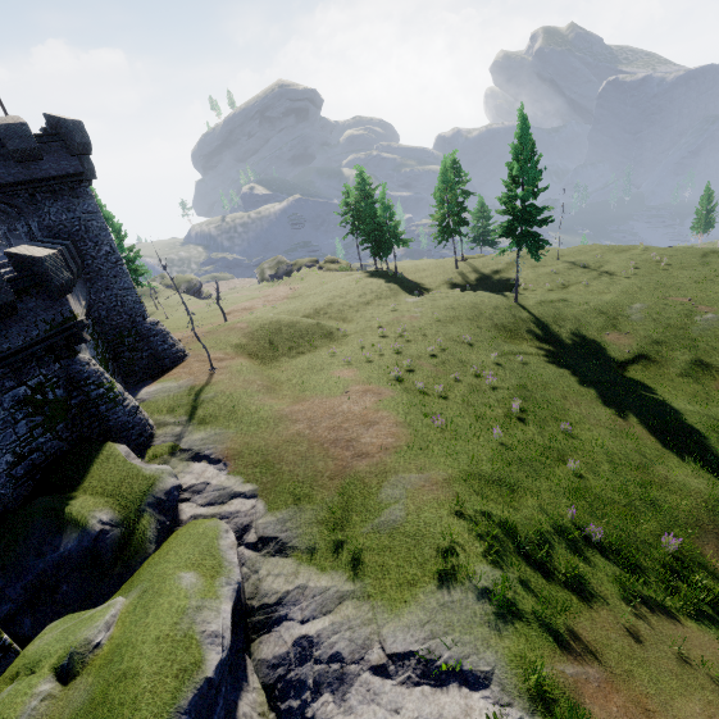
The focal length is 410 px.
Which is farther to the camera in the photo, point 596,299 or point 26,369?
point 596,299

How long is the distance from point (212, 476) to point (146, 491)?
275 centimetres

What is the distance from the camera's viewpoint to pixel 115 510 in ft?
54.1

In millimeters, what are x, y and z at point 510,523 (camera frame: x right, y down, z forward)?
(5327, 5752, 14161)

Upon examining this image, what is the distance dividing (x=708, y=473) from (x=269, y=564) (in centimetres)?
2019

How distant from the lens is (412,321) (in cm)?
3470

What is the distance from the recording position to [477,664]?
960 centimetres

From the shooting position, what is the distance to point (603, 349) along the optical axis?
29479 mm

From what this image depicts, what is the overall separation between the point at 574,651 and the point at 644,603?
4.26 m

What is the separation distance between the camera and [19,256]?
1750 centimetres

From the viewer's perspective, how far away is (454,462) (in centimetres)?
1696

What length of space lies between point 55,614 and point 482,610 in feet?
48.8

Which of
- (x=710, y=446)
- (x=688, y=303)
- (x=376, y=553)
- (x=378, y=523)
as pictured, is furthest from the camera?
(x=688, y=303)

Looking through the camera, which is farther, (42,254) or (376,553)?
(42,254)

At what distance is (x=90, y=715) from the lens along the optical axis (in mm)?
9249

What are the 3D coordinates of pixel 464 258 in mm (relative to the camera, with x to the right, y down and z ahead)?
(14596, -13948, 55919)

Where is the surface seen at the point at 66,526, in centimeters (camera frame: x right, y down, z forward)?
(-1072, 611, 1554)

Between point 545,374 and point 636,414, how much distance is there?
18.6ft

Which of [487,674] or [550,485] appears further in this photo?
[550,485]

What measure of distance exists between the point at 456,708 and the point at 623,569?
28.1 ft

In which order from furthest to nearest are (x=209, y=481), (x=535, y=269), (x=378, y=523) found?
1. (x=535, y=269)
2. (x=209, y=481)
3. (x=378, y=523)

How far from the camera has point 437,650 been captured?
405 inches

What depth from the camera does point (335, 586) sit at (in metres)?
13.4
